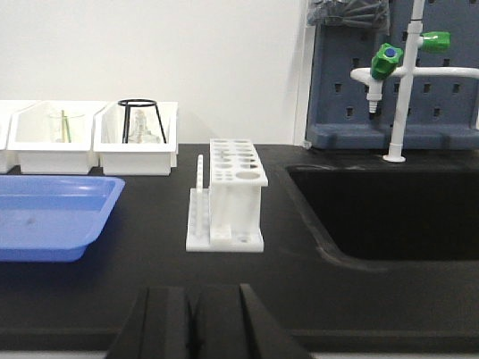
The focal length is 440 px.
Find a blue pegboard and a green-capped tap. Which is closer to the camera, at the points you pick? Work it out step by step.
Blue pegboard: at (441, 118), depth ≈ 105.9 cm
Green-capped tap: at (386, 58), depth ≈ 70.8 cm
Depths: 70.8 < 105.9
Closer to the camera: green-capped tap
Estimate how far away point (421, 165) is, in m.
0.923
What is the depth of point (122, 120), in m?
0.986
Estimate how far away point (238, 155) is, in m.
0.633
